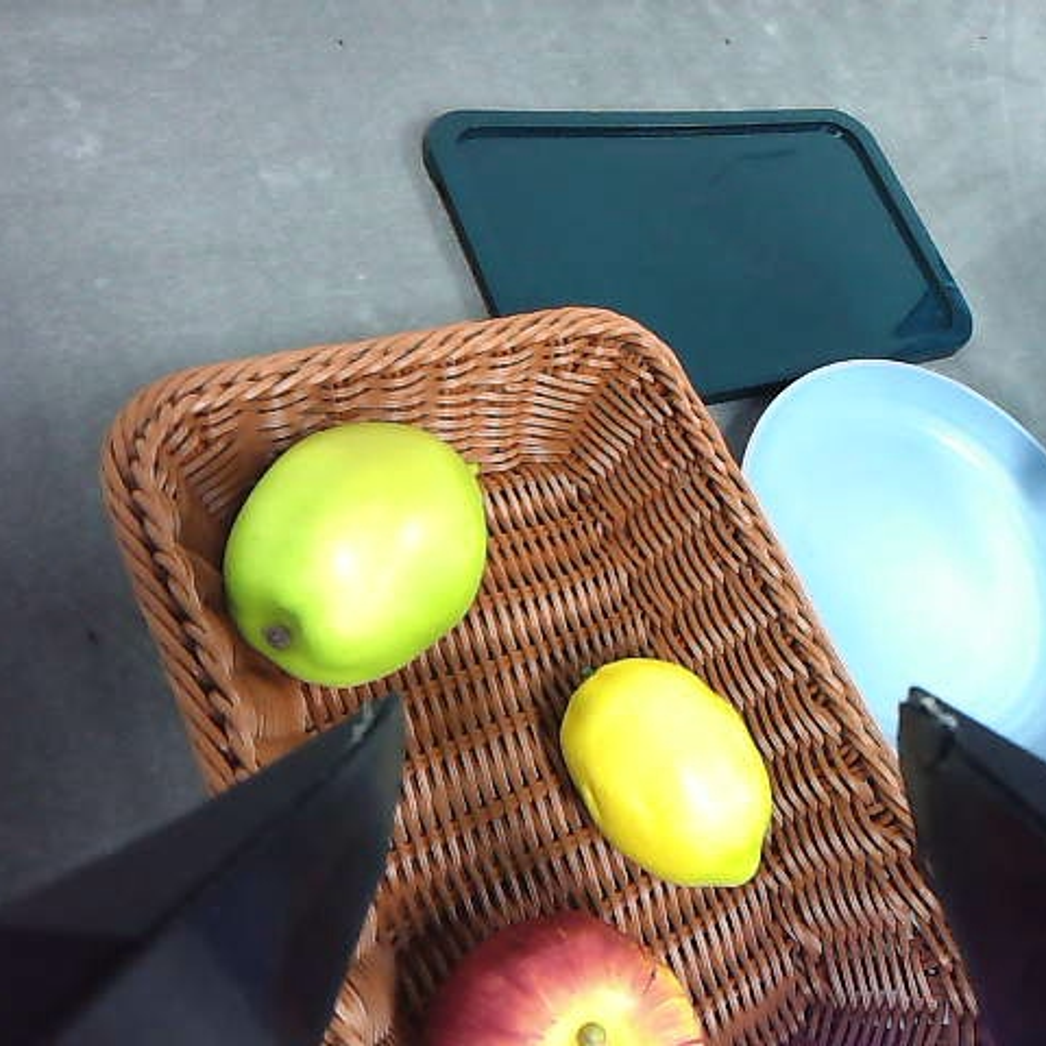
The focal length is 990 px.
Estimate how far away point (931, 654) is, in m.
0.443
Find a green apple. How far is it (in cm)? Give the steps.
Pixel: (360, 534)
Edges: (276, 661), (441, 441)
Apparent size = sqrt((441 - 276)**2 + (661 - 441)**2) = 275 px
True size ~ 8.0 cm
Depth = focal length * true size / apparent size = 990 * 8.0 / 275 = 28.8 cm
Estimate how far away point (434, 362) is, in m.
0.332
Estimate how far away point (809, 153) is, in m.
0.558
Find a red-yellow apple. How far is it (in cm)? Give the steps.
Pixel: (563, 979)
Edges: (449, 978), (674, 978)
Apparent size = 674 - 449 = 225 px
True size ~ 6.5 cm
Depth = focal length * true size / apparent size = 990 * 6.5 / 225 = 28.6 cm
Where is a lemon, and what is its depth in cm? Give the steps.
Pixel: (665, 763)
Edges: (614, 664), (725, 886)
Apparent size = sqrt((725 - 614)**2 + (886 - 664)**2) = 248 px
True size ~ 7.6 cm
Depth = focal length * true size / apparent size = 990 * 7.6 / 248 = 30.3 cm
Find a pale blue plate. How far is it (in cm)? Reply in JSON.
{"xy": [946, 550], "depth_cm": 47.4}
